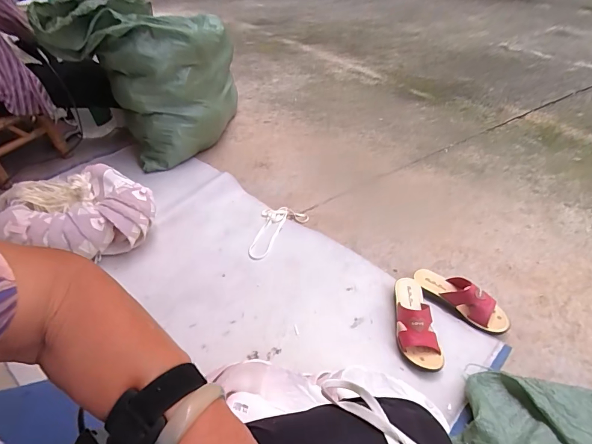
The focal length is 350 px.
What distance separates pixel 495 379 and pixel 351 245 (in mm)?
473

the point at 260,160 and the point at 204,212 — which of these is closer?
the point at 204,212

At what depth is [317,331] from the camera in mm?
834

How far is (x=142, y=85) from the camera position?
46.17 inches

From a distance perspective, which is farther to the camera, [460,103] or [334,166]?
[460,103]

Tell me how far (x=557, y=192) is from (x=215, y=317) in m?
1.166

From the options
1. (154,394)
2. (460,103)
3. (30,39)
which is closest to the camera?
(154,394)

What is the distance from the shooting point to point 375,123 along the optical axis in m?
1.606

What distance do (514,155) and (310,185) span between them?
0.801m

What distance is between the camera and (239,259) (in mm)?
1014

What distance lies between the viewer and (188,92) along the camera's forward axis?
1251mm

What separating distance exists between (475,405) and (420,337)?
0.498 ft

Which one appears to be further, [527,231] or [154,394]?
[527,231]

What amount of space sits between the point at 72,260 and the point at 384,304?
2.436ft

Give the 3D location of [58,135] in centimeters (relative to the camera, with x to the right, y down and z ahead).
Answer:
(-93.8, -34.4, 139.6)

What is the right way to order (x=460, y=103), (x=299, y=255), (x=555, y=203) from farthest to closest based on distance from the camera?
1. (x=460, y=103)
2. (x=555, y=203)
3. (x=299, y=255)

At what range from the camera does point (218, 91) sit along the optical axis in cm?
138.6

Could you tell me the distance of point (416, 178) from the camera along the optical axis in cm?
130.6

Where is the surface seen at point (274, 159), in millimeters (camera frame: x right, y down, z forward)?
(-88, -253, 1421)

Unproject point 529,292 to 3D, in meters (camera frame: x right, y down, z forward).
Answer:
(0.585, 0.178, 0.887)

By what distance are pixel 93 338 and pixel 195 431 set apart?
93mm

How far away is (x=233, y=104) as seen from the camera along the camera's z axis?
157.3 centimetres

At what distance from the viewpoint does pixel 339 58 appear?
88.33 inches
